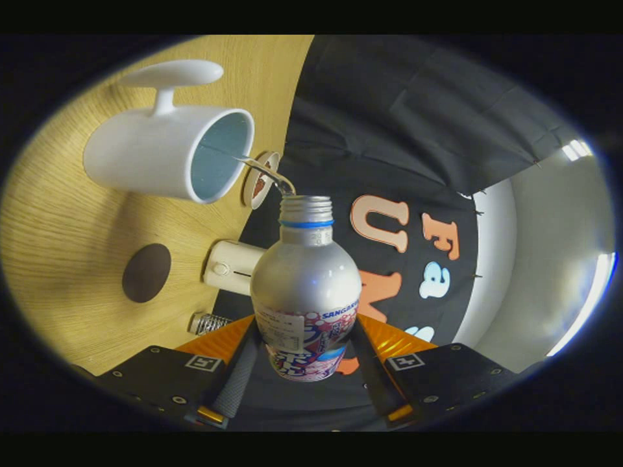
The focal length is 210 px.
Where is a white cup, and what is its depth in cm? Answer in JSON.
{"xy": [156, 151], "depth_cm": 6.7}
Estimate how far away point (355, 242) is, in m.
0.86
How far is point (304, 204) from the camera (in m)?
0.10
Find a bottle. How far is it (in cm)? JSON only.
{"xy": [307, 276], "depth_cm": 10.0}
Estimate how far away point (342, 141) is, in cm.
81.4
